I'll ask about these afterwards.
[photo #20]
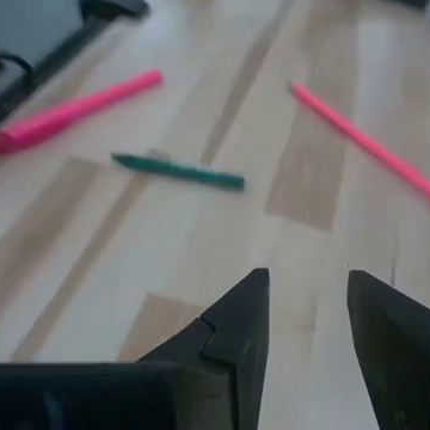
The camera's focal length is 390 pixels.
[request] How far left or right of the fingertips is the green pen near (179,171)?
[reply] left 7.2 centimetres
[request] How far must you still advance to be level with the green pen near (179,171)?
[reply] 15.5 centimetres
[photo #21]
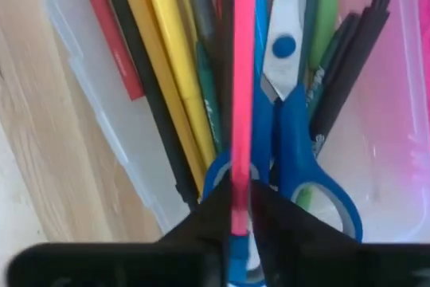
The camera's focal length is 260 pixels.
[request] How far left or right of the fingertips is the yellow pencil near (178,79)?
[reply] left 2.9 centimetres
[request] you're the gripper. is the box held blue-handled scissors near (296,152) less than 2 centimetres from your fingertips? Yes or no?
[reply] no
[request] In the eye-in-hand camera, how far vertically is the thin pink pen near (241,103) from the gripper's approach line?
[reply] up 3.6 centimetres
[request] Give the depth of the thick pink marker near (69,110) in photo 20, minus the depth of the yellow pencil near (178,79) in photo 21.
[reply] 14.1 centimetres
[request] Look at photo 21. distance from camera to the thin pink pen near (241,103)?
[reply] 9.7 centimetres
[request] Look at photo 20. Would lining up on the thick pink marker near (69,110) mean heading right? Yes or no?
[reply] no
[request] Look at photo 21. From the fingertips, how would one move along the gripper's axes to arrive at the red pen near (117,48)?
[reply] left 5.9 centimetres / up 5.6 centimetres / forward 4.0 centimetres
